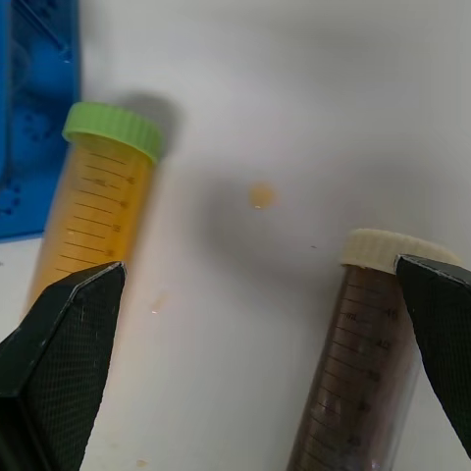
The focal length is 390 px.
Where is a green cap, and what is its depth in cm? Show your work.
Position in the image: (109, 122)
Edge pixels: (68, 117), (161, 141)
Size in the image = sqrt((161 - 68)^2 + (141 - 117)^2) = 96 px
Physical size ≈ 3.3 cm
Distance from the camera = focal length * physical size / size in the image = 390 * 3.3 / 96 = 13.4 cm
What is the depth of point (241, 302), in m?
0.14
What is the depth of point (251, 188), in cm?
14.9
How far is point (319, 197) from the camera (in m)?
0.14
